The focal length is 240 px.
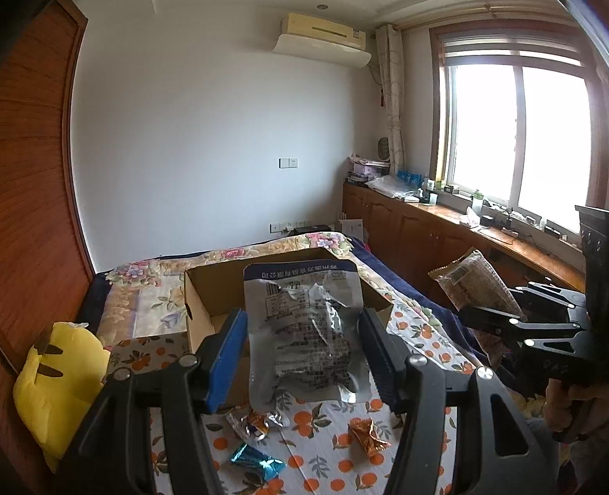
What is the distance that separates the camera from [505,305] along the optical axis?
14.5cm

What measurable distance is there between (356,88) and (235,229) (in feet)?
5.90

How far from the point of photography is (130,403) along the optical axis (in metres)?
0.05

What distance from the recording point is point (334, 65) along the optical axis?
177.0 cm

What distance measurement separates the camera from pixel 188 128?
155.0 cm

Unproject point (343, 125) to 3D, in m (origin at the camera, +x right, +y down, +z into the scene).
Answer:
(0.375, -1.177, 2.071)

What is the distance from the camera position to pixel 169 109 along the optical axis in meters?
1.42

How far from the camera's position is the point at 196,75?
1.38 m

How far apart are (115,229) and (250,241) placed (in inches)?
50.12

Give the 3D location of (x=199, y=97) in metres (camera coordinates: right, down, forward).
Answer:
(-0.820, -1.178, 1.478)

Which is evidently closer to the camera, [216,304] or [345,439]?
[345,439]

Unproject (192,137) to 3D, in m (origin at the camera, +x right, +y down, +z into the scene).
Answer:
(-0.876, -0.869, 1.598)

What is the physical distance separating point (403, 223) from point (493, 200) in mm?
752

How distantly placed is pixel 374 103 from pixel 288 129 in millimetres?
1006

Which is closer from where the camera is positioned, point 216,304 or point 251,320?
point 251,320

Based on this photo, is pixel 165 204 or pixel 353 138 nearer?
pixel 165 204

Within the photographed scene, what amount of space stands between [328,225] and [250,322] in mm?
2342

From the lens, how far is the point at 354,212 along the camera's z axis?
7.341 feet

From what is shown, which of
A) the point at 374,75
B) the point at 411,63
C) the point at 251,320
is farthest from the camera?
the point at 374,75

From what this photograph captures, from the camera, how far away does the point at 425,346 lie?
0.41m

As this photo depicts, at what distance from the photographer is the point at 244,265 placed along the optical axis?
0.47m

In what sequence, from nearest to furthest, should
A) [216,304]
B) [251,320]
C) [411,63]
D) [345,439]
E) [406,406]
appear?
[406,406] → [251,320] → [345,439] → [216,304] → [411,63]

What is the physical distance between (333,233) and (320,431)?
4.462 feet
